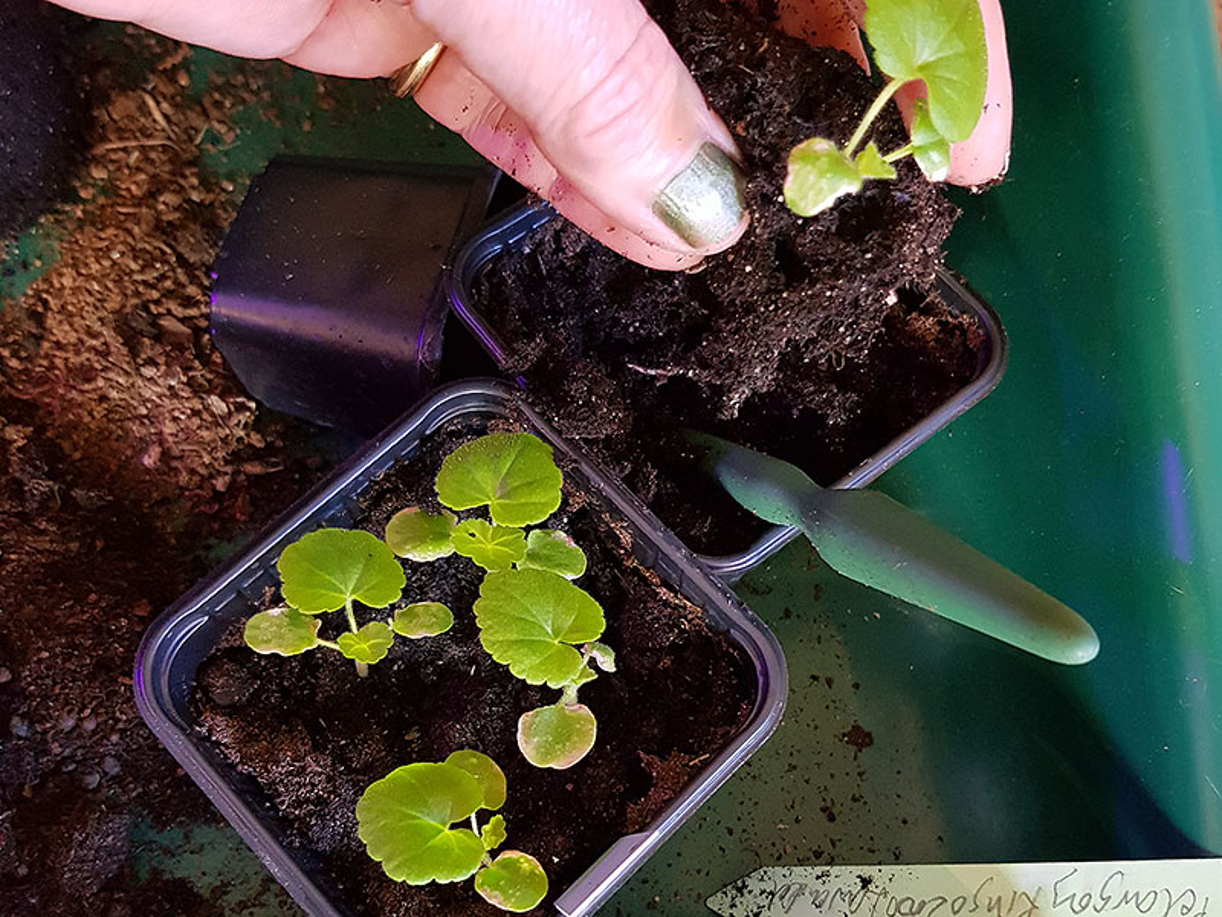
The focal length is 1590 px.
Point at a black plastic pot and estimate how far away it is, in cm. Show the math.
Location: (863, 474)
Edge pixels: (446, 281), (946, 424)
Size in pixels = √((946 − 446)² + (424 − 281)²) = 520 px
Real size ≈ 9.6 cm
Depth = focal length × real size / size in pixels = 1590 × 9.6 / 520 = 29.4 cm
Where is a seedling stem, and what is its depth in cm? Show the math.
Location: (872, 116)
Edge pixels: (846, 156), (895, 80)
Size in pixels = √((895 − 846)² + (156 − 80)²) = 90 px
Real size ≈ 1.3 cm
Depth = focal length × real size / size in pixels = 1590 × 1.3 / 90 = 23.0 cm
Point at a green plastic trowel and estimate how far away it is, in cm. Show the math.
Location: (901, 555)
Edge pixels: (691, 439), (1097, 653)
Size in pixels = √((1097 − 691)² + (653 − 439)²) = 459 px
Real size ≈ 6.7 cm
Depth = focal length × real size / size in pixels = 1590 × 6.7 / 459 = 23.2 cm
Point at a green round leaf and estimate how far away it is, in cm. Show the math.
Location: (536, 624)
Edge pixels: (480, 589), (584, 661)
Size in pixels = √((584 − 480)² + (661 − 589)²) = 126 px
Real size ≈ 2.0 cm
Depth = focal length × real size / size in pixels = 1590 × 2.0 / 126 = 25.2 cm
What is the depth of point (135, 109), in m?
0.355
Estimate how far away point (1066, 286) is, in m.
0.339
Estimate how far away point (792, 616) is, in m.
0.344
